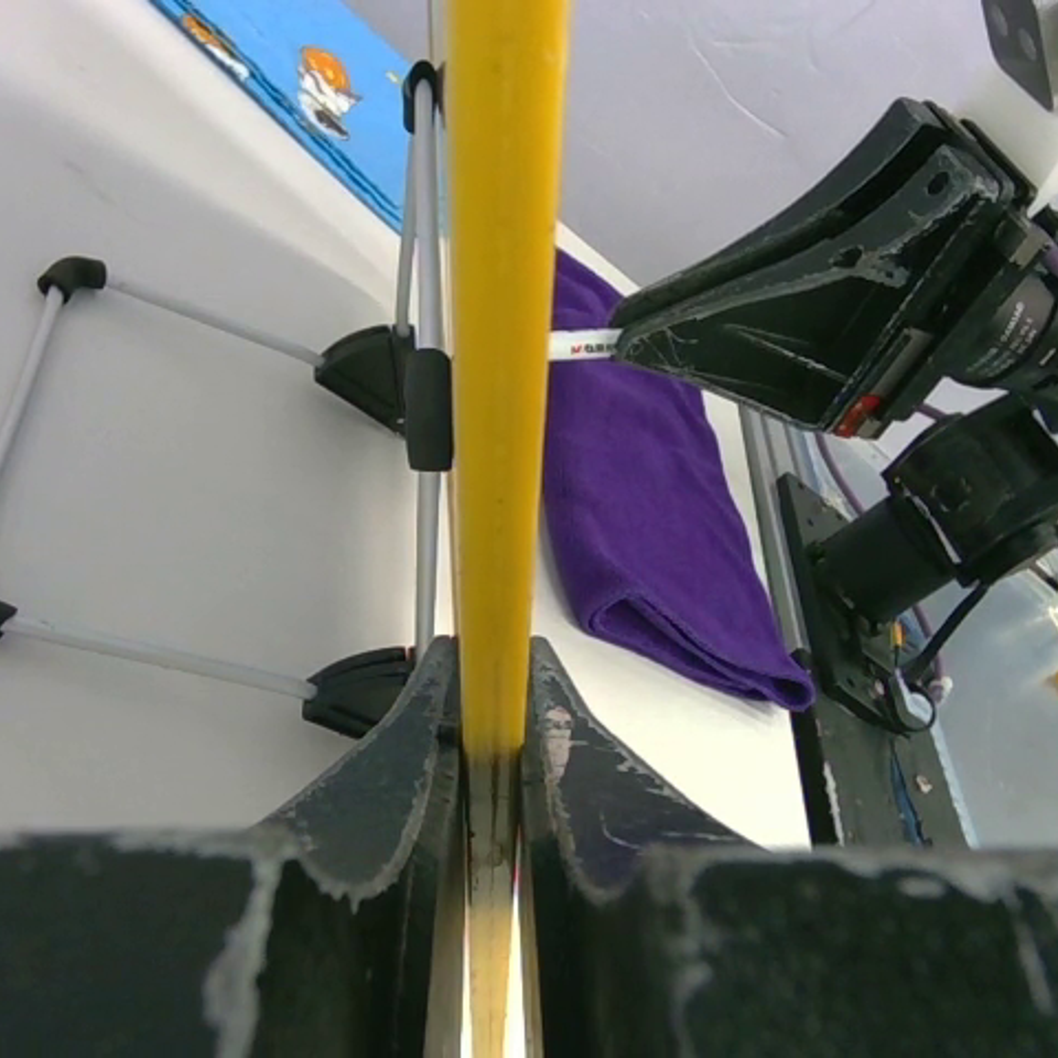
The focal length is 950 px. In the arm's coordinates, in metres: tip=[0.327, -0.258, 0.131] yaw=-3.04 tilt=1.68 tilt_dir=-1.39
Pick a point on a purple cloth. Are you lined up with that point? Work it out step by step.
Purple cloth: at (651, 541)
Going straight down, the gripper lands at: (182, 939)
Gap right in the image: about 0.170 m
Gap up in the image: about 0.228 m
Image right, in the arm's axes = (cos(yaw), sin(yaw)) = (cos(-3.04), sin(-3.04)) = (-0.995, -0.101)
Image up, in the arm's axes = (-sin(yaw), cos(yaw)) = (0.101, -0.995)
Move = gap right * image right + gap up * image up = 0.170 * (-0.995, -0.101) + 0.228 * (0.101, -0.995) = (-0.146, -0.244) m
Target = tip + move = (0.327, -0.258) + (-0.146, -0.244) = (0.181, -0.502) m
Distance to move = sqrt((-0.146)^2 + (-0.244)^2) = 0.284 m
Lined up (within 0.02 m)? 0.284 >= 0.02, so no
